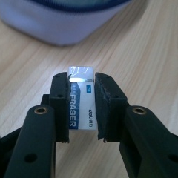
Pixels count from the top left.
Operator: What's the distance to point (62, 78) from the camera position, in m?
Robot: 0.100 meters.
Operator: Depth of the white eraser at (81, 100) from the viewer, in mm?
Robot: 98 millimeters.
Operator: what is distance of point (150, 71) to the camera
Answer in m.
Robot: 0.158 meters.
